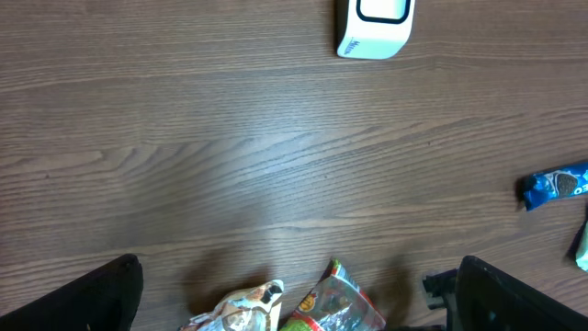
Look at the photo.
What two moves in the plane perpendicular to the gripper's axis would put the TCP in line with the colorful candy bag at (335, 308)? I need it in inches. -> 2.2 inches to the right; 11.1 inches down
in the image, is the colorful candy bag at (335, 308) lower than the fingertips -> yes
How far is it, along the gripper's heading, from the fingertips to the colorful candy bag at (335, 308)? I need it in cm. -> 21.0 centimetres
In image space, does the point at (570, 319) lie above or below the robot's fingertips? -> below
